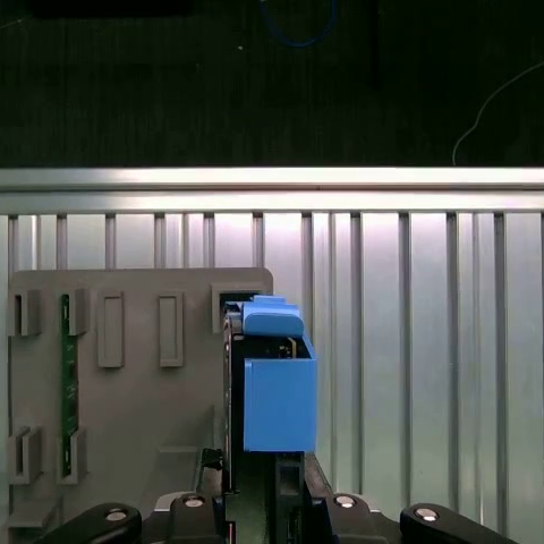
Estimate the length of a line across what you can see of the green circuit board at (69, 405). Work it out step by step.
Real span ≈ 13.3 cm
Edges: (68, 295), (70, 473)
Span in pixels = √((70 − 68)² + (473 − 295)²) = 178 px
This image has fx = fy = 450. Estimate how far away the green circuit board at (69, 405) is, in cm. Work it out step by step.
Distance = focal length × real span / span in pixels = 450 × 13.3 / 178 = 33.6 cm
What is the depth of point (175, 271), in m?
0.353
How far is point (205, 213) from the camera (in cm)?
36.3
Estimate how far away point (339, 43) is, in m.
1.178
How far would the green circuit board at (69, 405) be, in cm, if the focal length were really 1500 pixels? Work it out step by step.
Distance = focal length × real span / span in pixels = 1500 × 13.3 / 178 = 112.1 cm
